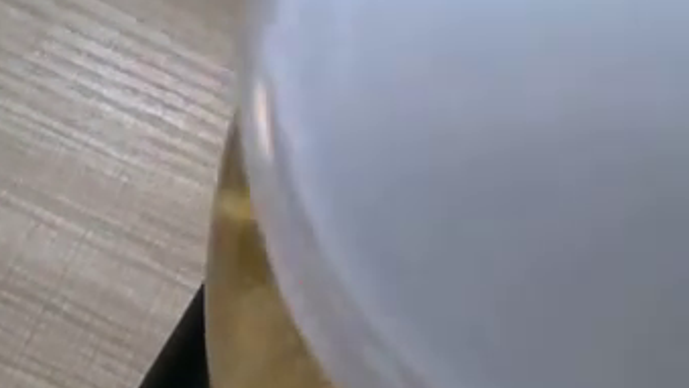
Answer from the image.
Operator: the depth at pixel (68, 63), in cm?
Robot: 21.7 centimeters from the camera.
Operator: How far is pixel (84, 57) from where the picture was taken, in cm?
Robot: Somewhere near 21.7 centimeters.
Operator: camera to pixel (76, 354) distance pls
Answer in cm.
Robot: I'd say 18.9 centimeters.
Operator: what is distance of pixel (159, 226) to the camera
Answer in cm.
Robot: 20.0 centimeters.
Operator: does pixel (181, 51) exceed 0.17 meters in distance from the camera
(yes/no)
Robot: yes
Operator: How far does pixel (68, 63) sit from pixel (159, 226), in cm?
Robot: Around 6.1 centimeters.
